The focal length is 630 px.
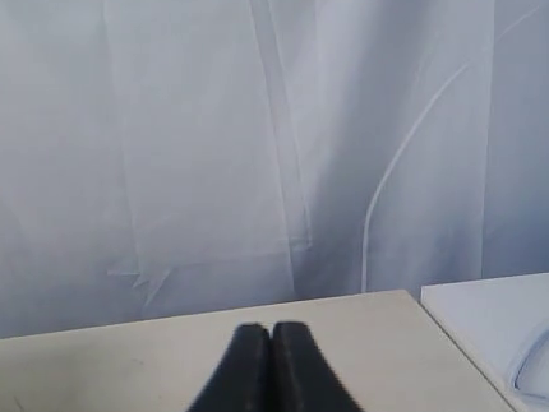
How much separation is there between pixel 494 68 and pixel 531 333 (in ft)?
1.19

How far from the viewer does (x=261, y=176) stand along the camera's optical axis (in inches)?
34.91

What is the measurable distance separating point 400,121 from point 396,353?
33.2 cm

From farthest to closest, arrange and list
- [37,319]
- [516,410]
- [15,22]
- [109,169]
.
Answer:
[37,319] > [109,169] > [15,22] > [516,410]

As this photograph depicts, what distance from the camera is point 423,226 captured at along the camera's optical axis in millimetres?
963

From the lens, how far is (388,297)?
2.798 feet

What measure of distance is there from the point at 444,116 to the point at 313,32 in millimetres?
229

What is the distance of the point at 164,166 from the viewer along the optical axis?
2.816 ft

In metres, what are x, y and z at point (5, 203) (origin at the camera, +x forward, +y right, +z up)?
(0.846, -0.360, 0.003)

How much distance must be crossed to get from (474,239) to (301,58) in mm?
401

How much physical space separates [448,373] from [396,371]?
0.187 feet

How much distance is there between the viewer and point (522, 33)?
862mm

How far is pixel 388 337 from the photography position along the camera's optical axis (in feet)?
2.50

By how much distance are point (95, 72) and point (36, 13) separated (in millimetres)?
93

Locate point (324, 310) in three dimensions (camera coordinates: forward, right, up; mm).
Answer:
(824, 66, -137)

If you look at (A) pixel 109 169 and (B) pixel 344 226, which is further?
(B) pixel 344 226

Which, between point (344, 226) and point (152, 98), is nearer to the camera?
point (152, 98)

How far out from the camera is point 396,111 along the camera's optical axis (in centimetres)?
88.1

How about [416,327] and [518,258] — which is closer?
[416,327]

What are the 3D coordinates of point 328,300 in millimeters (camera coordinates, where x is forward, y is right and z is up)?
(849, 73, -127)

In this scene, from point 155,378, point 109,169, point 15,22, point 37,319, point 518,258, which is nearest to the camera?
point 155,378

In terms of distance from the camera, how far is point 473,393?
0.66 metres

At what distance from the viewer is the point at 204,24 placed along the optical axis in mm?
790
